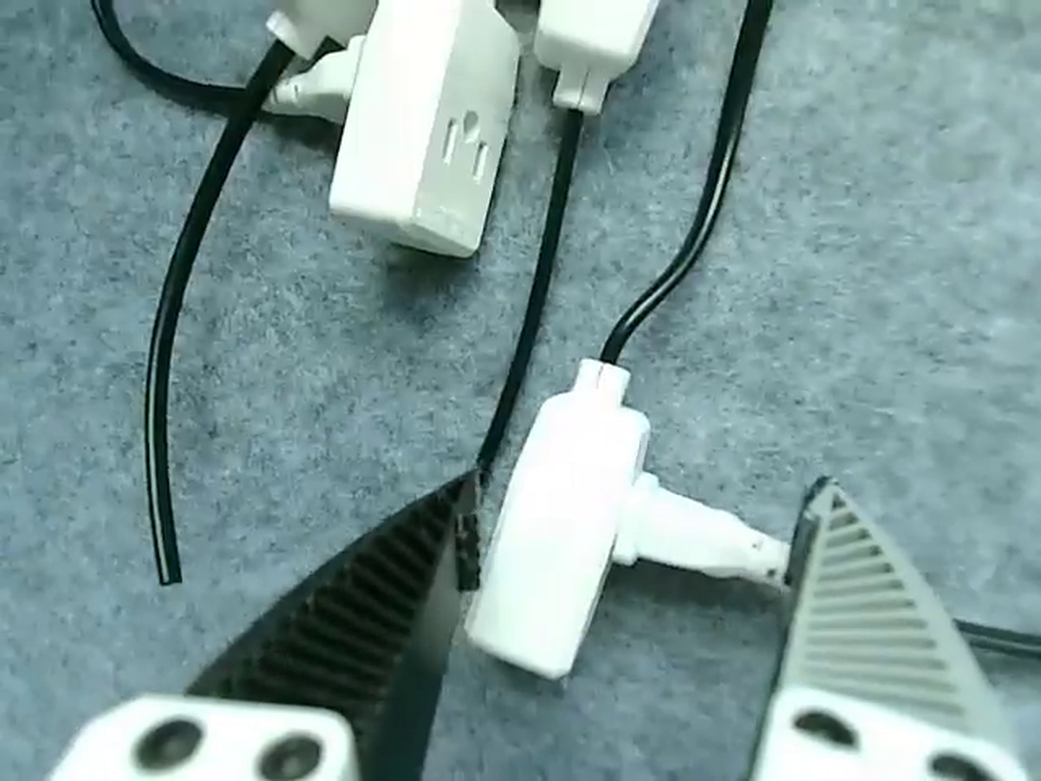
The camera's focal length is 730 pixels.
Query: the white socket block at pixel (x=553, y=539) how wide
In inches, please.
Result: I'd say 0.8 inches.
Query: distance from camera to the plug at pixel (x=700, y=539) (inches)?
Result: Approximately 5.1 inches.
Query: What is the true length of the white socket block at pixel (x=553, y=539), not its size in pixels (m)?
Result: 0.056 metres end to end.
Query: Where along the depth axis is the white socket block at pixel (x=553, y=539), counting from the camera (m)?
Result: About 0.129 metres.
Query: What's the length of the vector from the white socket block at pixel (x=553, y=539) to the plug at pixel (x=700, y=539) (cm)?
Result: I get 2.6 centimetres.
